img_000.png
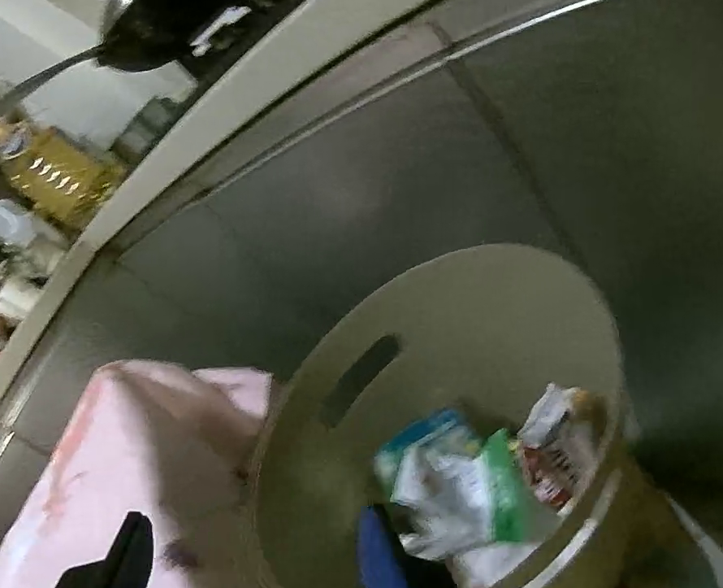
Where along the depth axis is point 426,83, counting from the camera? The distance from the camera to point 426,83 comes out to 32.1cm.
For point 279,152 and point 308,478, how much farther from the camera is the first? Depth-wise, point 279,152 exceeds point 308,478 by 15.0cm.
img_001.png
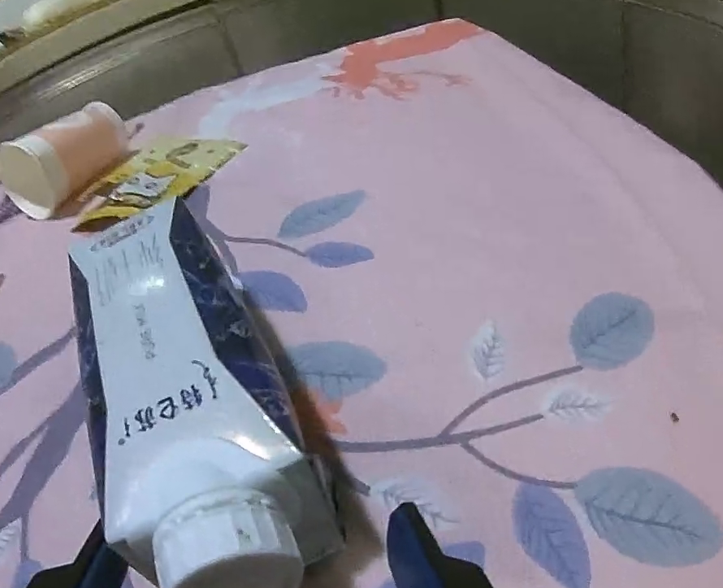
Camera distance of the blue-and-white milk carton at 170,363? In this image, the depth of the blue-and-white milk carton at 170,363 is roughly 11.0cm.
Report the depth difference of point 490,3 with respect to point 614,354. Relative to point 614,354, point 490,3 is further back by 51.6cm.
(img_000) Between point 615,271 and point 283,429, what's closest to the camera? Of point 283,429 and point 615,271, the one nearer the lens is point 283,429.
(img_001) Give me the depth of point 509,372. The photo places point 509,372 at a depth of 14.6cm.
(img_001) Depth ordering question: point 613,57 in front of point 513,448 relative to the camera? no
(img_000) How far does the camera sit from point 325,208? Along the camera's viewing axis, point 325,208 is 48.1cm out.
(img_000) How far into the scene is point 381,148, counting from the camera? The photo places point 381,148 at a depth of 38.7cm.
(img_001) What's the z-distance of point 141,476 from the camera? The distance from the camera to point 141,476 is 8.8cm.
